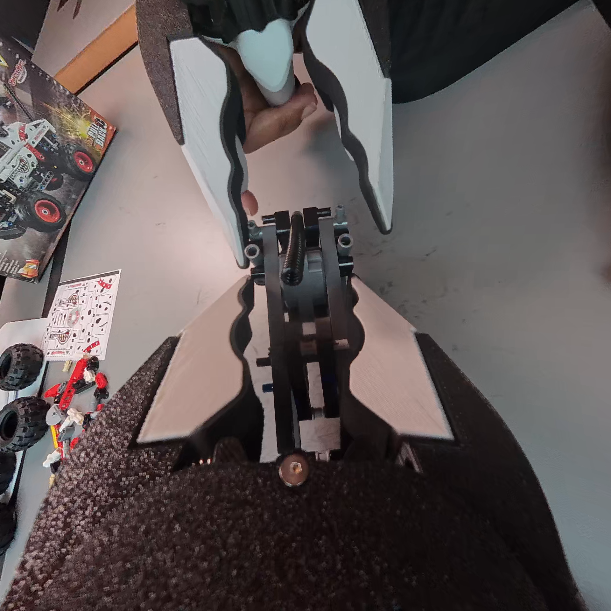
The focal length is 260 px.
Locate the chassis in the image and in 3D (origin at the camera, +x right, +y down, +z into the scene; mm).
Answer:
(299, 297), at (-3, -4, 136)

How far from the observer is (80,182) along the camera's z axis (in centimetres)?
37.6

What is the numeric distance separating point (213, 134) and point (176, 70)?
3.0 centimetres

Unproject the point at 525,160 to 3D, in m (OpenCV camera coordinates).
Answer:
(0.134, -0.089, 0.156)

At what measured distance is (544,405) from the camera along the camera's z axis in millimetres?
128

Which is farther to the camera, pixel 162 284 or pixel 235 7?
pixel 162 284

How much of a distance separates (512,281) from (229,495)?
6.71 inches

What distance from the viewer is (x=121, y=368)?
264 mm

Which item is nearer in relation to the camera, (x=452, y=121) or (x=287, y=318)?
(x=287, y=318)

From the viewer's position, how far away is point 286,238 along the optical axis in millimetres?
144

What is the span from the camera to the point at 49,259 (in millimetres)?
380

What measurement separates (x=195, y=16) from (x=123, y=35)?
506 mm

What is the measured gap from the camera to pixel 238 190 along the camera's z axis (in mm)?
136

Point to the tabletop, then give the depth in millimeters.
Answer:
(463, 231), 162 millimeters

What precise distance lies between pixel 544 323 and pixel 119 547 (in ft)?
0.604

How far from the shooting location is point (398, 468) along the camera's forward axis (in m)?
0.052

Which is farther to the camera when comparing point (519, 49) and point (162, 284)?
point (162, 284)

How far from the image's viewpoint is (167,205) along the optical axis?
298 mm

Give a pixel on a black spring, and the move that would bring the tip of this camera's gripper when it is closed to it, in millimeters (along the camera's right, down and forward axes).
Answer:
[294, 251], offset (-5, -11, -30)

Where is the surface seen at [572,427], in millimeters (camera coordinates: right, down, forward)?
(127, 58, 122)
